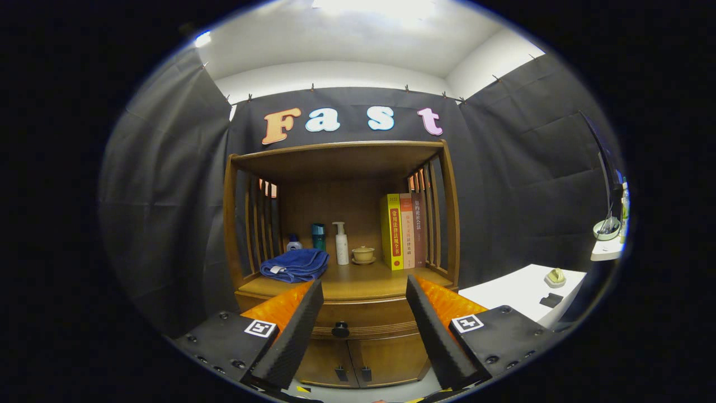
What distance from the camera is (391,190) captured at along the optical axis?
2.739ft

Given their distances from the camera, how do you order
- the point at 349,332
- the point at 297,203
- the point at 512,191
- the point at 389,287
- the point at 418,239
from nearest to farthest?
the point at 349,332 < the point at 389,287 < the point at 418,239 < the point at 297,203 < the point at 512,191

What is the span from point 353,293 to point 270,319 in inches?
15.02

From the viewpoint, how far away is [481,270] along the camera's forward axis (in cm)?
124.2

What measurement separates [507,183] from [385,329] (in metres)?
1.45

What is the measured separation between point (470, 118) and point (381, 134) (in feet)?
3.59

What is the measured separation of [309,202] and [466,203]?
1.18 metres

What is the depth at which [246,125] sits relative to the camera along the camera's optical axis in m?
1.21

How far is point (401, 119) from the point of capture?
4.660ft

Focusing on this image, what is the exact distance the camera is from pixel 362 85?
5.135ft

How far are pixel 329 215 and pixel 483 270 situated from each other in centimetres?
138.9

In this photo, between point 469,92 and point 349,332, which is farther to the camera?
point 469,92

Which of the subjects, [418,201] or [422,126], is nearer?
[418,201]

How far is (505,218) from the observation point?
44.73 inches

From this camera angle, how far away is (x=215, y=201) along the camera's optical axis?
928 mm

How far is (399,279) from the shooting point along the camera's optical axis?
0.51 meters

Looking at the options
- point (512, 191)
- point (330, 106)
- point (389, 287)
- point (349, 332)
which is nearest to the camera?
point (349, 332)

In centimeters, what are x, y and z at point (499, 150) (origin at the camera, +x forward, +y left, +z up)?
(118.7, -117.7, 57.5)

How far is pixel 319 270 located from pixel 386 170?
482mm

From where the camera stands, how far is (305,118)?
129.3 centimetres

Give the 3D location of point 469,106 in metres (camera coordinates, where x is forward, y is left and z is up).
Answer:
(1.490, -1.201, 1.331)

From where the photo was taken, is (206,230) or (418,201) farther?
(206,230)

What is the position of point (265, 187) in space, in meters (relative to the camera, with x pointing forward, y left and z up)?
(0.676, 0.400, 0.102)
